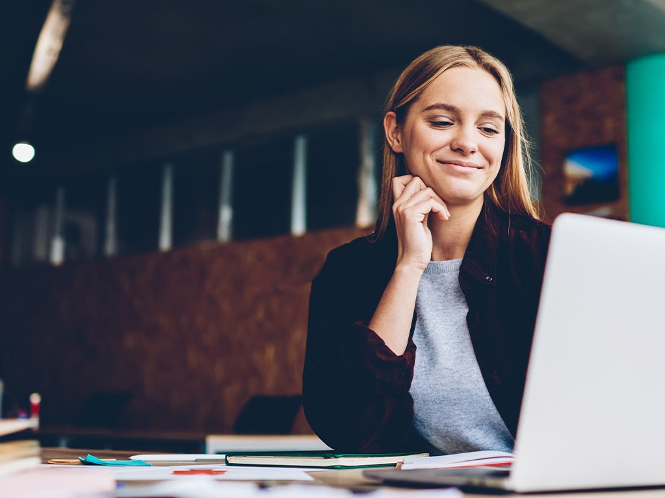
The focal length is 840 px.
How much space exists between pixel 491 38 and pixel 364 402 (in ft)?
17.6

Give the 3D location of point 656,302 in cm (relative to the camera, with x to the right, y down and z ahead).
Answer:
(31, 5, 79)

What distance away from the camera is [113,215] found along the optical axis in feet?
30.2

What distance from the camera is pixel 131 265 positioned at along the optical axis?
8560mm

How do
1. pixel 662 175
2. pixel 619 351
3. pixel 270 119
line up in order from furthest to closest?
1. pixel 270 119
2. pixel 662 175
3. pixel 619 351

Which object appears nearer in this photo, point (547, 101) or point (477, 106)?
point (477, 106)

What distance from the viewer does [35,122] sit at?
850cm

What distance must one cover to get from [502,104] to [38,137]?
808cm

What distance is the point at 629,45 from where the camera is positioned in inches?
211

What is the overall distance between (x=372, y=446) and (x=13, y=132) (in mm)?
4972

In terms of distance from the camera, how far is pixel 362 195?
23.9ft

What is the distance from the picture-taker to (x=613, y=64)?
5631mm

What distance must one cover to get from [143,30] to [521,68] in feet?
9.42

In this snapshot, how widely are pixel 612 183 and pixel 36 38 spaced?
3580mm

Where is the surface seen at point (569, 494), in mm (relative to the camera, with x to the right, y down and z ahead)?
(227, 236, 791)

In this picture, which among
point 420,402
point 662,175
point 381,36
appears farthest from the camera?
point 381,36

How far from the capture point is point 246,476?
94 centimetres

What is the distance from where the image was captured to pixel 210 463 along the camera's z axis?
1.21m

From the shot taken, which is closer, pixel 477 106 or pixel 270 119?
pixel 477 106

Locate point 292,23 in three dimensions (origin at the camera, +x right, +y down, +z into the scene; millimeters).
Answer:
(-294, -1671, 6284)

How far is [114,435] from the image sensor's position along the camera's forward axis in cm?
468

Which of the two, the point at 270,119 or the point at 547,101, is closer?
the point at 547,101

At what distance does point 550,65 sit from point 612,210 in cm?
139
